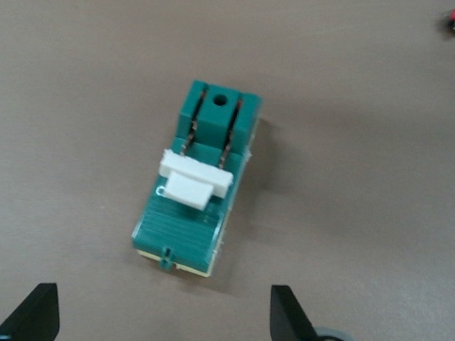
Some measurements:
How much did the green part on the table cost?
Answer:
I can't tell its price from the photo.
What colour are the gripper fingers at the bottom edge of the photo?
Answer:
Black
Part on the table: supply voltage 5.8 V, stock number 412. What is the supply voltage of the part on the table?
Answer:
Its supply voltage is 5.8 V.
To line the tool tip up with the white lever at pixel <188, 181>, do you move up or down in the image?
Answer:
Up.
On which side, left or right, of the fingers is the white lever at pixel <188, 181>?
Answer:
Right.
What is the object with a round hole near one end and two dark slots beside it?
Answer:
Possibly an electrical part, like a terminal block or relay socket
